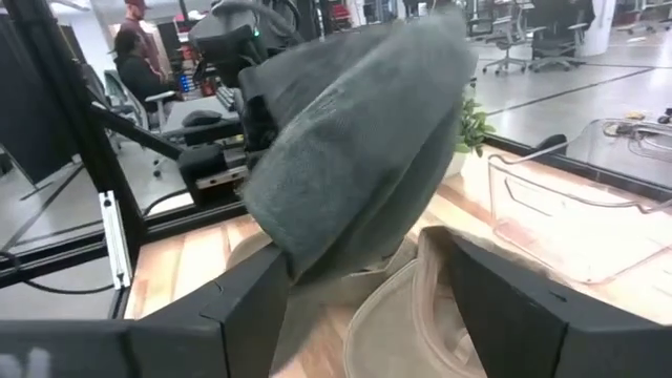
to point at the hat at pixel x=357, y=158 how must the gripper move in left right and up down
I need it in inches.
left by 0.2 / up by 1.1

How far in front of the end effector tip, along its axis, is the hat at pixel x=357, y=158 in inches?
0.3

